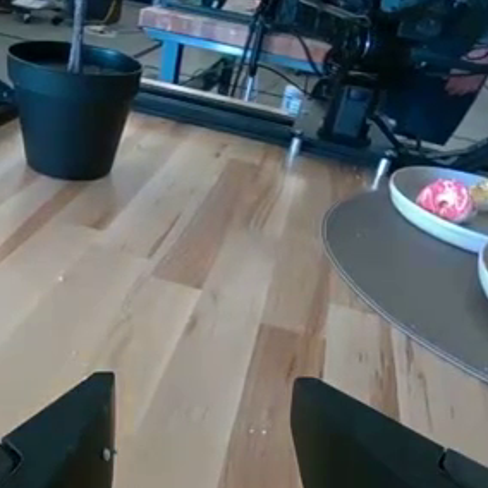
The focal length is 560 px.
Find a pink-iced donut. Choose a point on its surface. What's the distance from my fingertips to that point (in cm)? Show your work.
Where the fingertips would meet: pixel (217, 405), depth ~ 11.0 cm
Pink-iced donut: pixel (445, 196), depth ~ 56.8 cm
Forward = object depth - fingertip depth = 56.8 - 11.0 = 45.8 cm
Right of the fingertips ~ 27.7 cm
Down from the fingertips ~ -13.3 cm
Total distance = sqrt(forward**2 + right**2 + down**2) = sqrt(45.8**2 + 27.7**2 + (-13.3)**2) = 55.2 cm
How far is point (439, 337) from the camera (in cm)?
39.4
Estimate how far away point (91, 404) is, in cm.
8.9
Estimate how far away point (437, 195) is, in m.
0.572
